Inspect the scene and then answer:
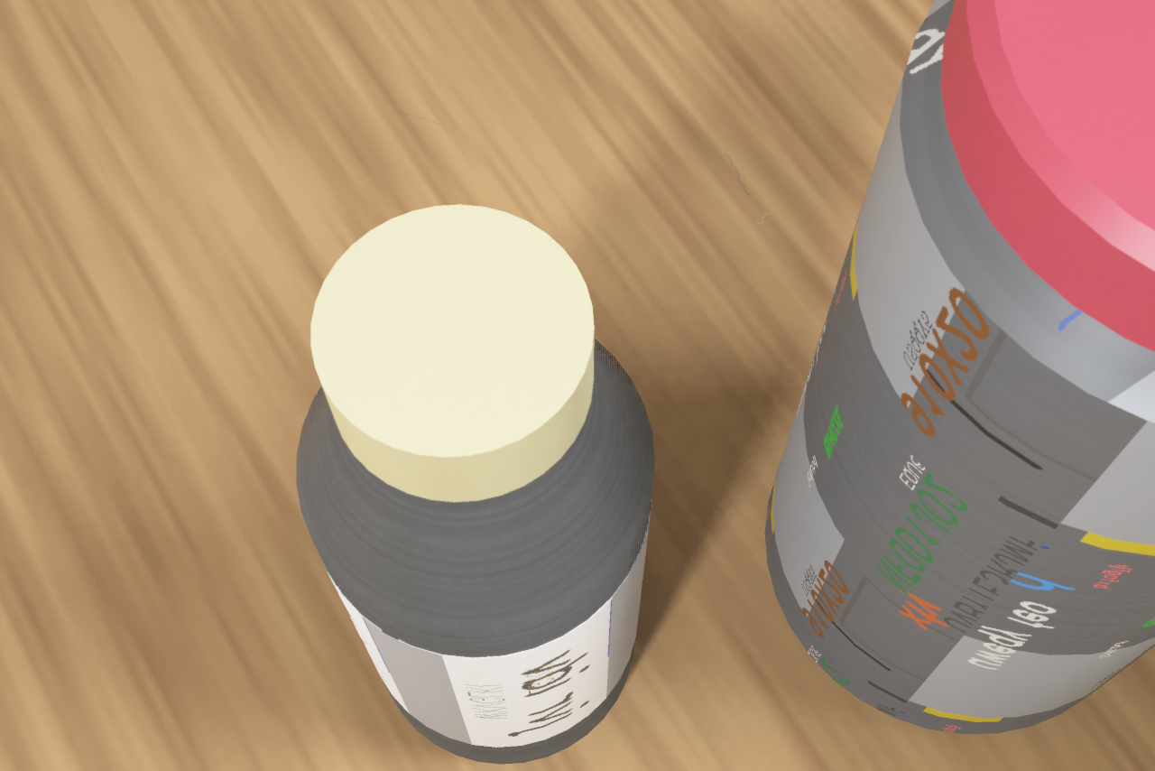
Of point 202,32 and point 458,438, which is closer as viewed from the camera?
point 458,438

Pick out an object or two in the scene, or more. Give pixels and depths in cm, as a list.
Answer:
- bottle [477, 480]: 15.7 cm

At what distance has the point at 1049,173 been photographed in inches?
5.07

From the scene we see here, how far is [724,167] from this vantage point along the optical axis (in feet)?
1.010

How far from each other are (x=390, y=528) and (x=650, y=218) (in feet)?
0.477

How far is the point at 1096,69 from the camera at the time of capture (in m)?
0.132

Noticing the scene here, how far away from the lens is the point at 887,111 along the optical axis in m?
0.314

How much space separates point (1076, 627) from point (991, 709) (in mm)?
47

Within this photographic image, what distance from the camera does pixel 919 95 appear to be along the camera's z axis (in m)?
0.153

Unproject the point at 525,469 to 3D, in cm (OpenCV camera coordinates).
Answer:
(-0.6, 0.9, 15.9)

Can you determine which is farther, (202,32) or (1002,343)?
(202,32)

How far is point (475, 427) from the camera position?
0.499 feet

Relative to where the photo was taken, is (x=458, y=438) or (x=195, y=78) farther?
(x=195, y=78)

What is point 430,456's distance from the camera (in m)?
0.151

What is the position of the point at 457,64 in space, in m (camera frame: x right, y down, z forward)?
(-0.026, -0.069, 0.319)

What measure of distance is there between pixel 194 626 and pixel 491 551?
11.5 cm

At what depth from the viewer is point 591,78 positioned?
318 millimetres

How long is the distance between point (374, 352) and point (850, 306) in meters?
0.061
